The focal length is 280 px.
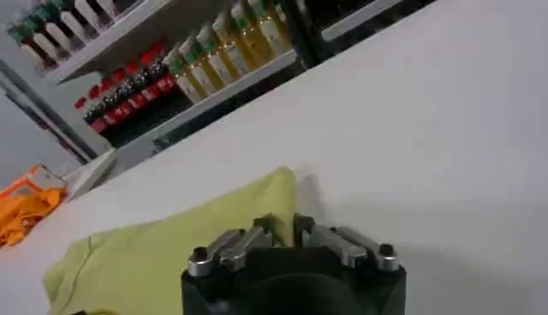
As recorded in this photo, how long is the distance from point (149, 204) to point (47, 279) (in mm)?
164

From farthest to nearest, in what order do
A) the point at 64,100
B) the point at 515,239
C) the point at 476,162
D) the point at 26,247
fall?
the point at 64,100, the point at 26,247, the point at 476,162, the point at 515,239

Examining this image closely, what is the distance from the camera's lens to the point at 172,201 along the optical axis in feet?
1.258

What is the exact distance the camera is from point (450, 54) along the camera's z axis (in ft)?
1.005

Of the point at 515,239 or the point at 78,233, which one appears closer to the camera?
the point at 515,239

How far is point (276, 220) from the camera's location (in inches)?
9.61

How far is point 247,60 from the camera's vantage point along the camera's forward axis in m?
0.988

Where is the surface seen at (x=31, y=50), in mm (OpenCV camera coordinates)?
(-891, -409, 1017)

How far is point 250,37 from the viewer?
0.952 m

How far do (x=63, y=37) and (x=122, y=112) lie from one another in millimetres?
308

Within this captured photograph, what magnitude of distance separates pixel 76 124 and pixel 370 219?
7.012 feet

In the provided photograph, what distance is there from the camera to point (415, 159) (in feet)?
0.717

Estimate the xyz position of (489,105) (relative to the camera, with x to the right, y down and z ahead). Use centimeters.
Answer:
(16.7, -4.5, 22.1)

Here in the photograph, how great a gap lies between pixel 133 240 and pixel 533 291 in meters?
0.375

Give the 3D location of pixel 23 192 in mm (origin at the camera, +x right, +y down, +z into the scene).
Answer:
(-709, 81, 783)

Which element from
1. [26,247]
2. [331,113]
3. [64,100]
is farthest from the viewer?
[64,100]

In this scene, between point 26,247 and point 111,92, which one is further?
point 111,92

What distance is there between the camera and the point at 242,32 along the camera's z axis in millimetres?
951

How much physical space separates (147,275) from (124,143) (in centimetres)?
104.3

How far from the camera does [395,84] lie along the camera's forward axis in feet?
1.048

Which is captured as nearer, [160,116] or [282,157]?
[282,157]

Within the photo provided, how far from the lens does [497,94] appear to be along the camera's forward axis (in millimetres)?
227

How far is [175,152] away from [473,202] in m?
0.481
